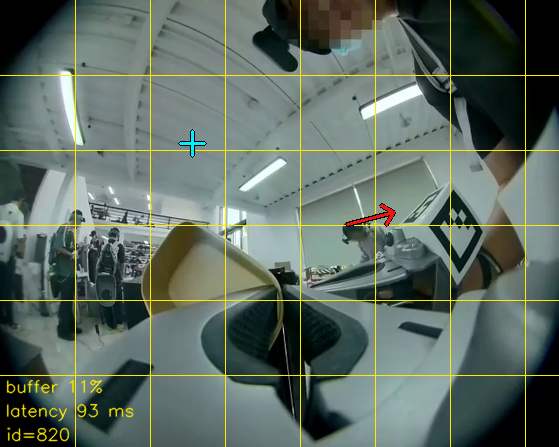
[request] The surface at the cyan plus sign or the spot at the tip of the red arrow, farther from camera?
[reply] It would be the spot at the tip of the red arrow.
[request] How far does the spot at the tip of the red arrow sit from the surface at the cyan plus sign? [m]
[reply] It comes to 5.26 meters.
